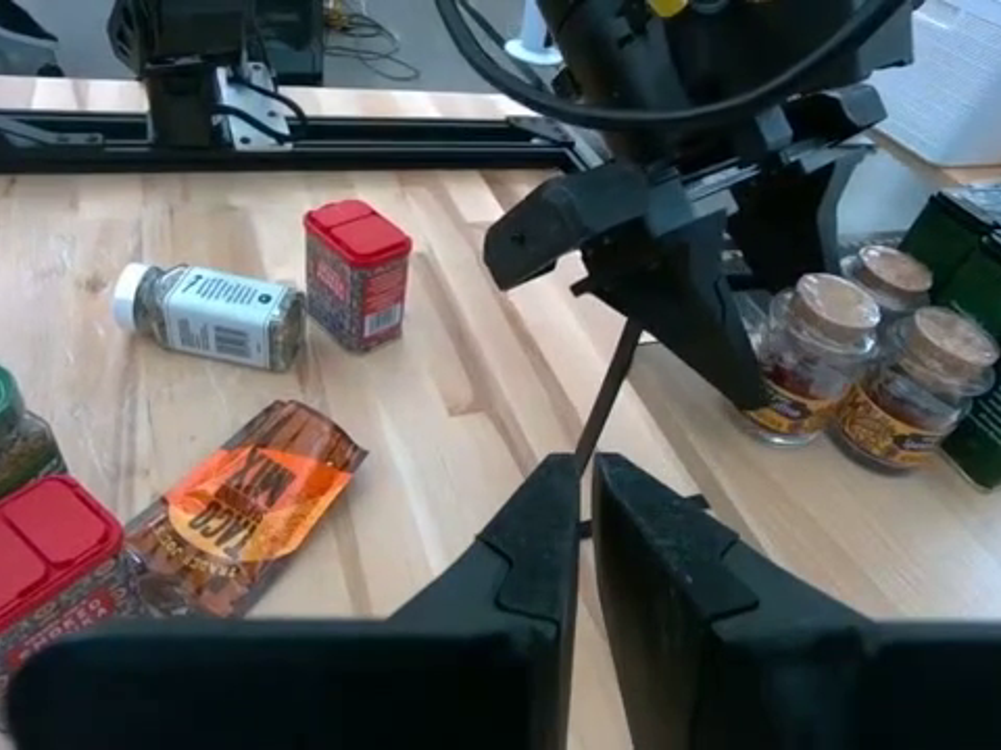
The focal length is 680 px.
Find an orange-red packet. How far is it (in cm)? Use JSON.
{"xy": [213, 540], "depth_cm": 34.2}
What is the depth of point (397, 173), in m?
0.66
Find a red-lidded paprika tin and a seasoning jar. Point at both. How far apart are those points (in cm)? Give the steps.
Red-lidded paprika tin: pixel (361, 242), depth: about 42.4 cm
Seasoning jar: pixel (213, 313), depth: about 41.2 cm
Offset in the image plane: about 9.9 cm
Depth offset = 42.4 - 41.2 = 1.2 cm
Straight-line distance = sqrt(offset in the image plane^2 + depth offset^2) = sqrt(9.9^2 + 1.2^2) = 10.0 cm
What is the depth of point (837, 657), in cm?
4.3
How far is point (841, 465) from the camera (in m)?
0.27
